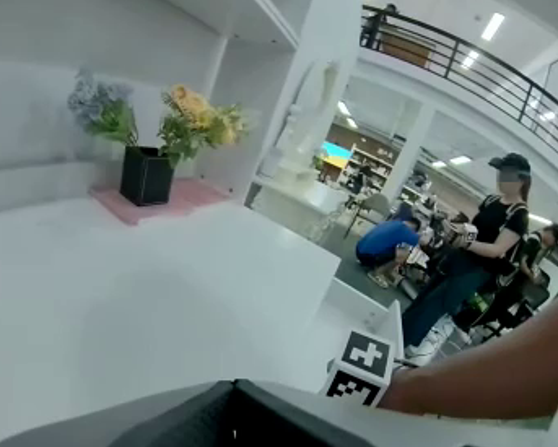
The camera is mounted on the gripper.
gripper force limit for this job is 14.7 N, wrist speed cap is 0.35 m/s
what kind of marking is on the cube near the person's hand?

black and white fiducial-style squares

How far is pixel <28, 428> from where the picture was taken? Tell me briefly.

Somewhere near 9.2 cm.

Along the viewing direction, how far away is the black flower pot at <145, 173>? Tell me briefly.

That's 48.4 cm.

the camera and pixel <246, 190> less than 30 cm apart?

No

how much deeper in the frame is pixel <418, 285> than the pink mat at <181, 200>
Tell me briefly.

Depth difference is 259.7 cm.

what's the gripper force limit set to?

14.7 N

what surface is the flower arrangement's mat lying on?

The mat is lying on a plain white desktop.

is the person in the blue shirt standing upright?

no, they're crouching

